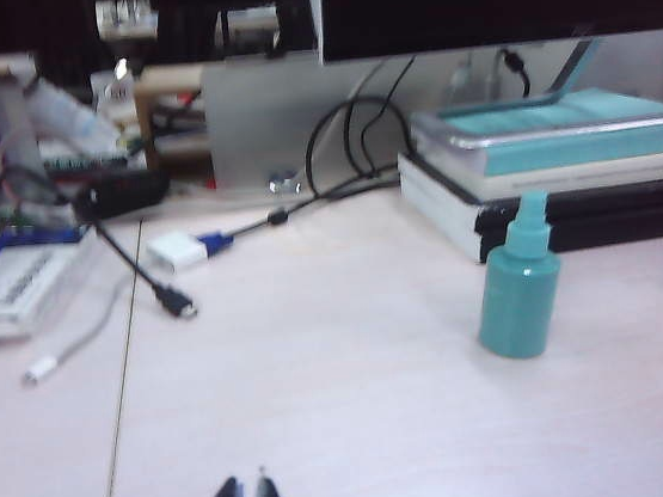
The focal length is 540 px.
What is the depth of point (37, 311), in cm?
45.1
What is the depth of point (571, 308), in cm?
43.7
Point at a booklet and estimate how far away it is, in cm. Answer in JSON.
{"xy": [7, 288], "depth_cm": 47.3}
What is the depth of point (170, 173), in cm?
72.7
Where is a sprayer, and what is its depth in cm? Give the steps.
Pixel: (520, 288)
Edge pixels: (513, 358), (530, 193)
Apparent size = √((530 − 513)² + (358 − 193)²) = 166 px
Real size ≈ 11.7 cm
Depth = focal length × real size / apparent size = 540 × 11.7 / 166 = 38.1 cm
